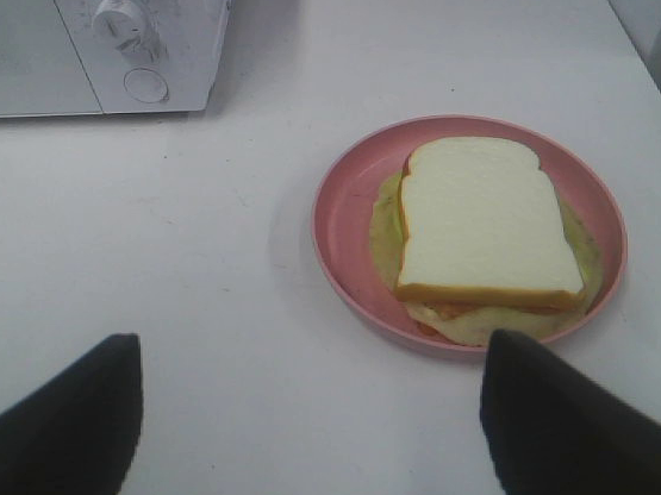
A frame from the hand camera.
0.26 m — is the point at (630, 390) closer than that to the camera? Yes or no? No.
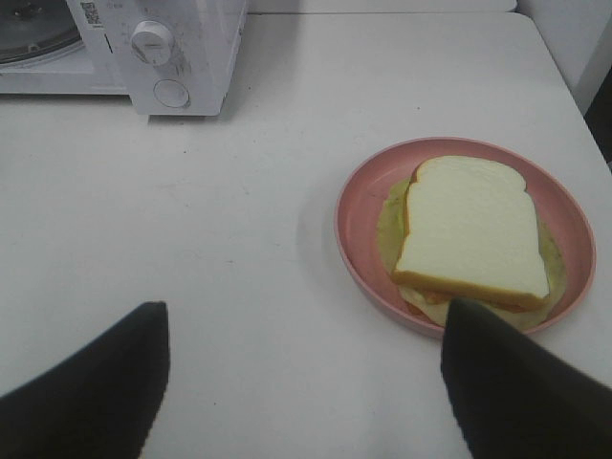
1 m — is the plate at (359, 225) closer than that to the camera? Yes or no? Yes.
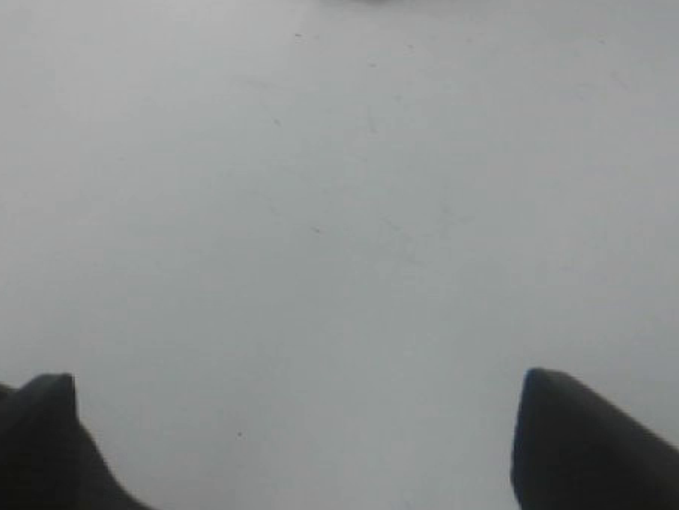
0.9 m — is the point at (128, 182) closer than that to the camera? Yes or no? Yes.
